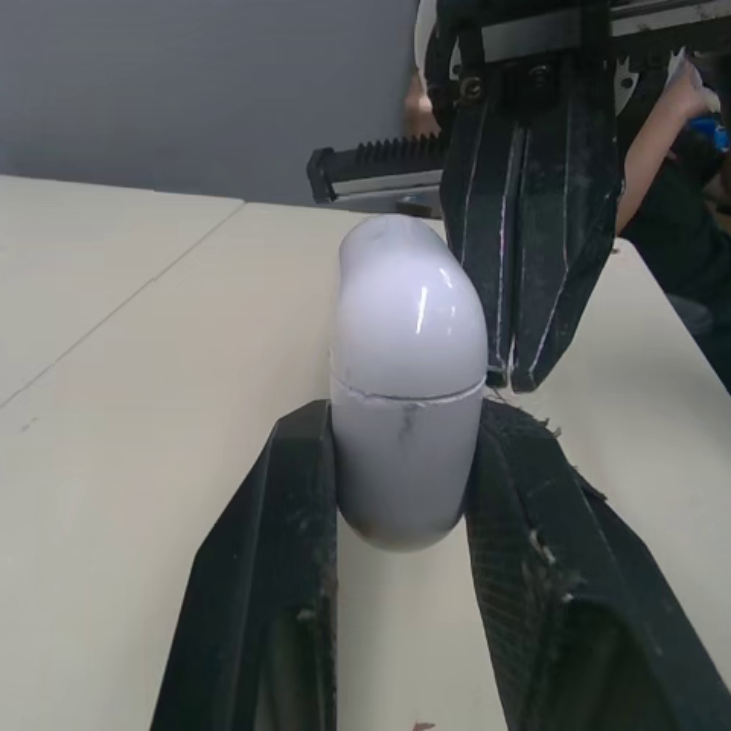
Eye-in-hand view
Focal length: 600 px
(1) Camera-to-case at x=405, y=398 range? Report lengths in cm.
Solution: 7.2 centimetres
(2) Before I go further, how long is the case at x=405, y=398? Report lengths in cm.
Solution: 4.7 centimetres
(3) How wide does the case at x=405, y=398 measure? Report lengths in cm.
Solution: 2.0 centimetres
